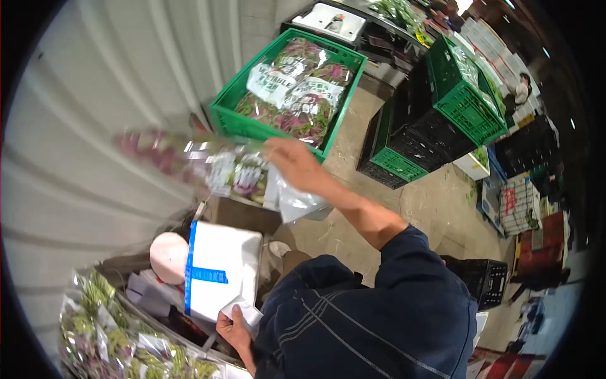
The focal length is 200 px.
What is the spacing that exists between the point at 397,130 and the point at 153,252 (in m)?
1.512

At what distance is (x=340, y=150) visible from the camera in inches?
63.21

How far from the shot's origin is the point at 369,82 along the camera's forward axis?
6.116 ft

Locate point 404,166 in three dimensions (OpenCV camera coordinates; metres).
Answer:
(0.751, -0.186, 1.239)

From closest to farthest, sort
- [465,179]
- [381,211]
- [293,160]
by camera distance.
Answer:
[293,160]
[381,211]
[465,179]

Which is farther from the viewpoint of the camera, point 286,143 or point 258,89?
point 258,89

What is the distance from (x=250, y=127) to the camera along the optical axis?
56.8 cm

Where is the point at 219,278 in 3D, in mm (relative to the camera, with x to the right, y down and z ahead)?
(-322, 353, 697)

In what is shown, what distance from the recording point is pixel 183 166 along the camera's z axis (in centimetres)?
26.5

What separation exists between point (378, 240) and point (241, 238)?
1.912 feet

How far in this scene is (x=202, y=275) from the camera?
2.264 feet

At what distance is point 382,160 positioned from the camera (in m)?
1.287

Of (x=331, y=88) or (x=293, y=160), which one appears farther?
(x=331, y=88)

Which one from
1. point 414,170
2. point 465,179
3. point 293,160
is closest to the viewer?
point 293,160

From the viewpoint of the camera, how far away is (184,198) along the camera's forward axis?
1.295 m

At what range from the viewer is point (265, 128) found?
547 mm

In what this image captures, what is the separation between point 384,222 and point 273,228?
3.823 feet

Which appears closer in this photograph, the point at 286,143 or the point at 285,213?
the point at 286,143

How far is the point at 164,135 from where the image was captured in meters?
0.223

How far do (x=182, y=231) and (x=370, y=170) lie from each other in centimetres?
148.0

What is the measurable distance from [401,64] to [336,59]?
173.0 centimetres

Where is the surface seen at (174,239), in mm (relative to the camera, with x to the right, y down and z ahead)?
(-643, 245, 851)

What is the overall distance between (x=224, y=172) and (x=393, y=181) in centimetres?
150.8
